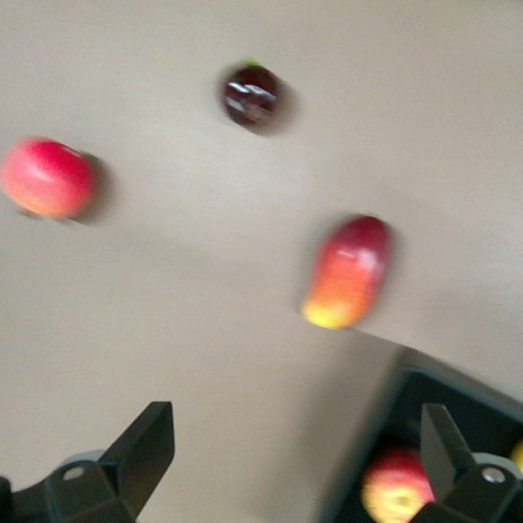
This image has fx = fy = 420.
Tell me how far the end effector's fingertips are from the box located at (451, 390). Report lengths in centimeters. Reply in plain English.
Distance from the claw tips to the box located at (451, 390) is estimated at 32.7 cm.
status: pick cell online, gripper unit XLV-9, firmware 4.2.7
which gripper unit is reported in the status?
XLV-9
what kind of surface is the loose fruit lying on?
It's lying on a plain, smooth, light beige-grey surface.
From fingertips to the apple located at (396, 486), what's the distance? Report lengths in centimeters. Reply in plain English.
From the fingertips, the distance to the apple located at (396, 486) comes to 29.0 cm.
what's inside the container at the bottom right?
A red and yellow apple-like fruit is in the container, with something yellow partly visible at its right edge.
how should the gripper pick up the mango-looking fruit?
gently, across its narrow sides
